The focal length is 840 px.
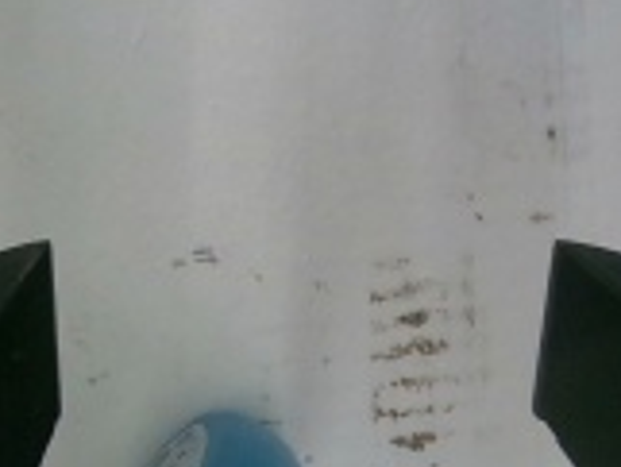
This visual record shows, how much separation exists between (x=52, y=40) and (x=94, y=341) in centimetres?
11.0

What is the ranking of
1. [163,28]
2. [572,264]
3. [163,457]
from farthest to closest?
[163,28] → [163,457] → [572,264]

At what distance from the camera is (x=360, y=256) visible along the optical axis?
0.312m

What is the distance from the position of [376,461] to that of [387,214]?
0.091 meters

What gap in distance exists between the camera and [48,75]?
0.297 metres

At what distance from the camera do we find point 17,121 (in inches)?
11.60

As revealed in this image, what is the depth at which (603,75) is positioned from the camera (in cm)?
32.8

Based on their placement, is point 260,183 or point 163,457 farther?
point 260,183

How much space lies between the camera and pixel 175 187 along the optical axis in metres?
0.303

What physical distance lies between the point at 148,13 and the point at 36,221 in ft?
0.282

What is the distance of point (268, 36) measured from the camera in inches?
12.15

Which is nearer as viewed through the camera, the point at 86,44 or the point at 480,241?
the point at 86,44

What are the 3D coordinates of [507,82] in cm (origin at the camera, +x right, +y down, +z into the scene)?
(7.2, -5.6, 32.2)

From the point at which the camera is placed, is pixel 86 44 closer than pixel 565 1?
Yes

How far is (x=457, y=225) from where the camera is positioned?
318 mm

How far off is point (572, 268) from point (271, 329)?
8.40 inches

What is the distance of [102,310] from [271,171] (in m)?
0.080

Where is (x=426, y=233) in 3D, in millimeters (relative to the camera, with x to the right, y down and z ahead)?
(42, 0, 316)

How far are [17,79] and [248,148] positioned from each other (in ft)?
0.287

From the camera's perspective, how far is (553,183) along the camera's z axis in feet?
1.062

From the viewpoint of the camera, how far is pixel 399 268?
0.314 metres

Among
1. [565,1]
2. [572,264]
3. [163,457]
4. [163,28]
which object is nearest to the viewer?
[572,264]

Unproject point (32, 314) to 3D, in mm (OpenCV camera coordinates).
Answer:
(-34, 10, 101)
